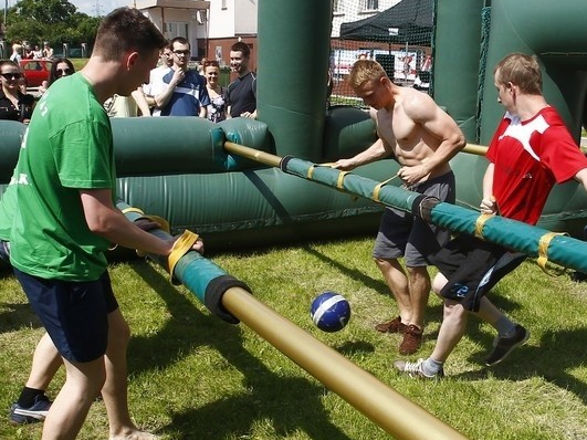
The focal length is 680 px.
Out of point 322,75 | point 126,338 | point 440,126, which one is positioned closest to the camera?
point 126,338

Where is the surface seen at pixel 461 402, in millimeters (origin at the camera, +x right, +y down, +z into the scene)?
(957, 1044, 3864)

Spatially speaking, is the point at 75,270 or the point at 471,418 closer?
the point at 75,270

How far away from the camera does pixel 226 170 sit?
6.42m

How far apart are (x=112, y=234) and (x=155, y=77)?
5632mm

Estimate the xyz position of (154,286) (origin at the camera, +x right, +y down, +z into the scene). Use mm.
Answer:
(-1133, 543, 5440)

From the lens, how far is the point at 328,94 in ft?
23.9

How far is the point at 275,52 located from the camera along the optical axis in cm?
641

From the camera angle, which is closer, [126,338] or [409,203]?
[126,338]

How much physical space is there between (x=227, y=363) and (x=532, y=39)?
4.14 metres

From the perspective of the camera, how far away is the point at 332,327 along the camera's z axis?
130 inches

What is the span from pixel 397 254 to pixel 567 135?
65.3 inches

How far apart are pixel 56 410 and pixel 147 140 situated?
361 cm

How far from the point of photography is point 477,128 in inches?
288

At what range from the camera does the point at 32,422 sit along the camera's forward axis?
3454 millimetres

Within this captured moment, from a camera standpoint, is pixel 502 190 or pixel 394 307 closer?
pixel 502 190

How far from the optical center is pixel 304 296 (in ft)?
17.8

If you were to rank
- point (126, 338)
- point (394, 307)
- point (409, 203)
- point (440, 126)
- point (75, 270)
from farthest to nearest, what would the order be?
1. point (394, 307)
2. point (440, 126)
3. point (409, 203)
4. point (126, 338)
5. point (75, 270)

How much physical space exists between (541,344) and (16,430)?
3.45 meters

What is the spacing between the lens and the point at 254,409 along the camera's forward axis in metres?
3.69

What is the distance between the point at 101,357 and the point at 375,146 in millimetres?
2905

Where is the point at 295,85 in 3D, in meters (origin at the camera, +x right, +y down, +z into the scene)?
(0.02, -1.27, 6.47)

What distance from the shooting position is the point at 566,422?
12.4ft
